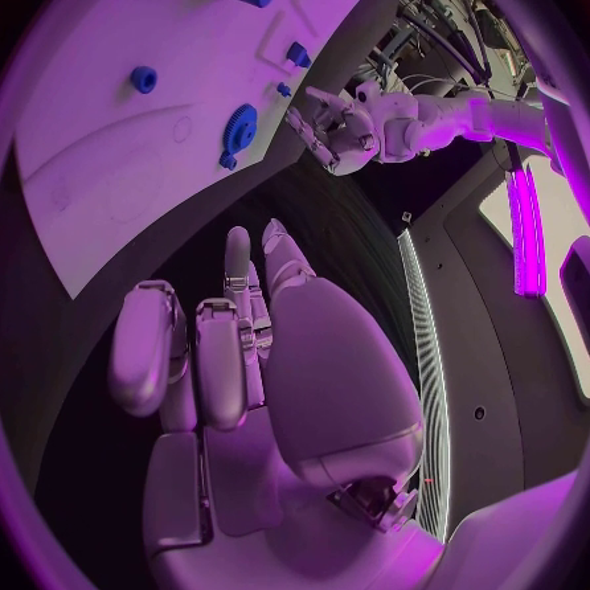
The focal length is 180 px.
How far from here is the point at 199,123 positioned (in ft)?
0.445

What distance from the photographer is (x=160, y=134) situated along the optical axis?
0.337 ft

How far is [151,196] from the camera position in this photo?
13.6cm

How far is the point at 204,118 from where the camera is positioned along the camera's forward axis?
0.449 ft

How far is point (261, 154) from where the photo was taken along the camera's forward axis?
320 millimetres

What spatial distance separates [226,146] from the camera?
19.2 centimetres

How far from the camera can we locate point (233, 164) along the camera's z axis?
0.722 ft

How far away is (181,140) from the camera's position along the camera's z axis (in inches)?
5.16
